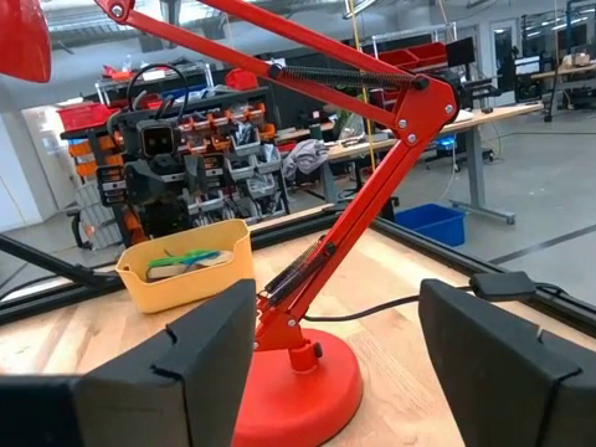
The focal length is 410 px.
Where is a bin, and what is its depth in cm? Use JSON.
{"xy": [194, 288], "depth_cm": 58.6}
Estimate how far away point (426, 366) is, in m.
0.366
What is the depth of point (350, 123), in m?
3.544
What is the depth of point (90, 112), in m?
2.505
